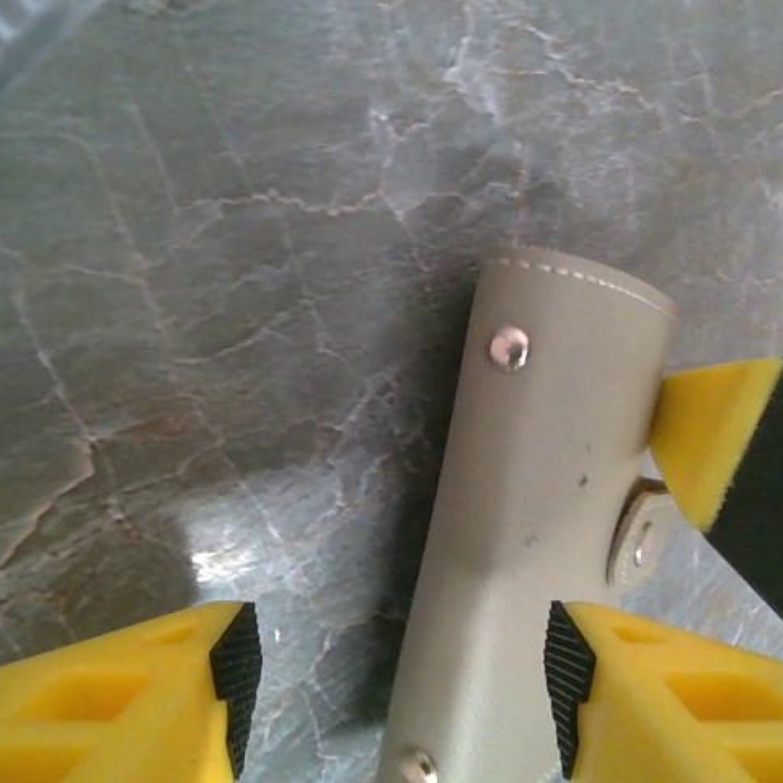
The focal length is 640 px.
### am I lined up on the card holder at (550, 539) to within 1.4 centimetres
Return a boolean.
false

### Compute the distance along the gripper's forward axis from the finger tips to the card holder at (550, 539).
Approximately 0.020 metres.

